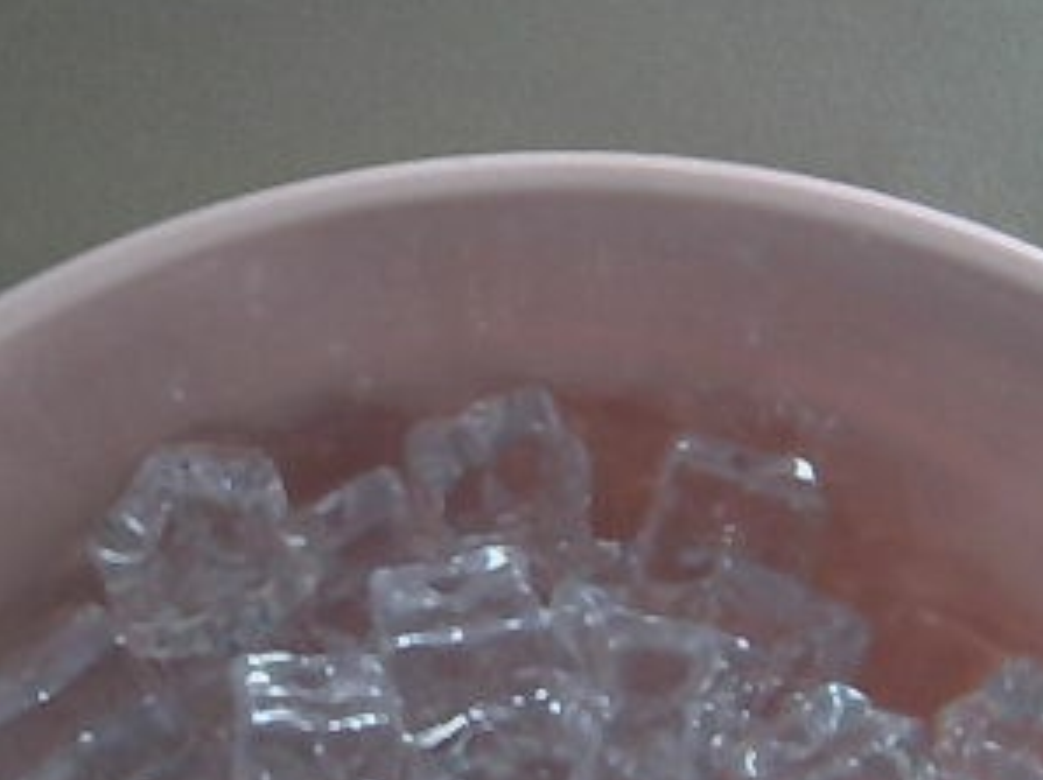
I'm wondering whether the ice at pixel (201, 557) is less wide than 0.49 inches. no
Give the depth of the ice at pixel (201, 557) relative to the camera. It's roughly 19.2 centimeters from the lens.
